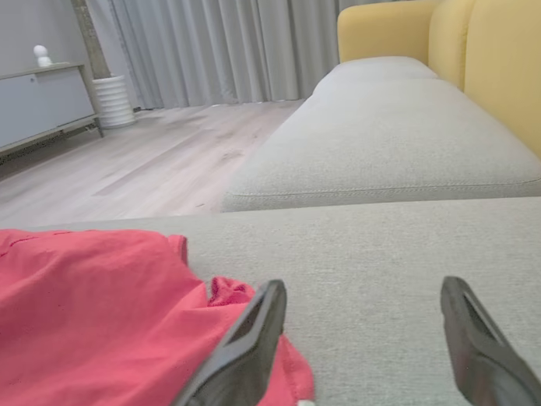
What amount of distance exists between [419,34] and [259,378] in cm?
281.2

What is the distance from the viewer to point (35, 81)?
2.654 metres

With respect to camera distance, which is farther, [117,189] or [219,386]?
[117,189]

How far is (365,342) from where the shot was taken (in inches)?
8.36

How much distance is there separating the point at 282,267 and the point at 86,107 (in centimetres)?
307.1

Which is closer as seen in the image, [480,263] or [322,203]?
[480,263]

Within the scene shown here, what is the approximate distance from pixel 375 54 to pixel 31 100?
82.27 inches

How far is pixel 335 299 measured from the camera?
0.254m

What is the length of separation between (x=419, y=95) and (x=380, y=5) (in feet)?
6.228

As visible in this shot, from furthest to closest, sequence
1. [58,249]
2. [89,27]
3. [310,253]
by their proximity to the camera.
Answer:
[89,27], [310,253], [58,249]

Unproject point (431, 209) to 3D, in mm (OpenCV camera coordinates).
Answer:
(168, 4, 384)

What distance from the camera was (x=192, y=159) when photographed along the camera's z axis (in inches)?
88.89

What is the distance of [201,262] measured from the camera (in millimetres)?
338

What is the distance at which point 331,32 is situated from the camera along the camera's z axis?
348.7 centimetres

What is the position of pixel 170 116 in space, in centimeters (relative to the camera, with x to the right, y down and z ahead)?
(-81.0, -71.3, 365.0)

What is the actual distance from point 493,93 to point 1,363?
44.93 inches

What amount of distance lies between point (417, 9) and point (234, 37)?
69.13 inches

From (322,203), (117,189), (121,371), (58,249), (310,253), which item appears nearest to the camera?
(121,371)

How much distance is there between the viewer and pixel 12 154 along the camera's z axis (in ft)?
9.461

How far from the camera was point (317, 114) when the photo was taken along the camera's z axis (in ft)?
3.228

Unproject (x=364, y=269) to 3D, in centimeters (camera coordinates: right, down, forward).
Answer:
(7.1, 5.0, 28.2)

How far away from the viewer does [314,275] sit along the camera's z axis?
0.939 feet

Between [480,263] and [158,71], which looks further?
[158,71]
